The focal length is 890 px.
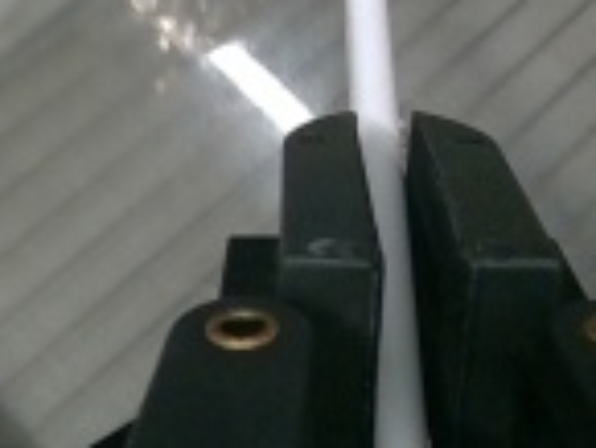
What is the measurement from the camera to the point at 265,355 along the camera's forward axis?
0.069m

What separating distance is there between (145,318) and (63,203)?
0.096ft

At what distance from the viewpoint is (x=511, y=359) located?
7.8 centimetres

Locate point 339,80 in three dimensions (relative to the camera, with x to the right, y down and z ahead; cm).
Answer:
(0.9, -3.1, 18.8)

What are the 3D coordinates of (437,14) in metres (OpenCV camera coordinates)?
(0.031, -0.046, 0.193)

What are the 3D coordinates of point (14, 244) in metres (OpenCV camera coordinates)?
(-0.056, 0.004, 0.179)

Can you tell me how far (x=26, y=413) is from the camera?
170mm

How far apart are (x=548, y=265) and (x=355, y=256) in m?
0.016

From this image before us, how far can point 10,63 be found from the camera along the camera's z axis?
18.9 cm

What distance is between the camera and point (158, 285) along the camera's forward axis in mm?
176

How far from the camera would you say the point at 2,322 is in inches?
6.87

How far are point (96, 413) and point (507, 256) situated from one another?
4.45 inches

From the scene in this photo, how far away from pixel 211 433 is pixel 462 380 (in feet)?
0.090

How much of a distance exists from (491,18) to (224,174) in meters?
0.068

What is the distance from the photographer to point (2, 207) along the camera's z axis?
180 millimetres

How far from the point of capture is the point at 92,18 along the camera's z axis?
0.192 meters

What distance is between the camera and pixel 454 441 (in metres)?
0.082
